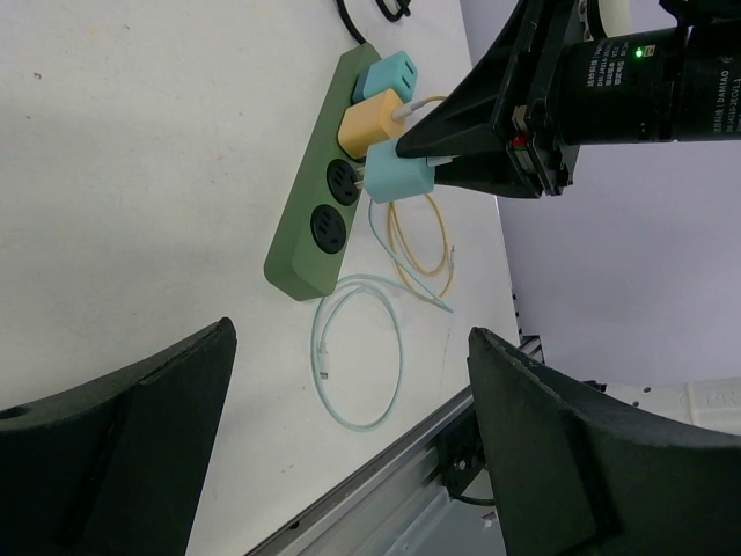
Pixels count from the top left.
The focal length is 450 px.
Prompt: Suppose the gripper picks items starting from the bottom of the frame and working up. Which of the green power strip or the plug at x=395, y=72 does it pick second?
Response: the plug

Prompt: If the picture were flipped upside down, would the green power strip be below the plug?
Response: no

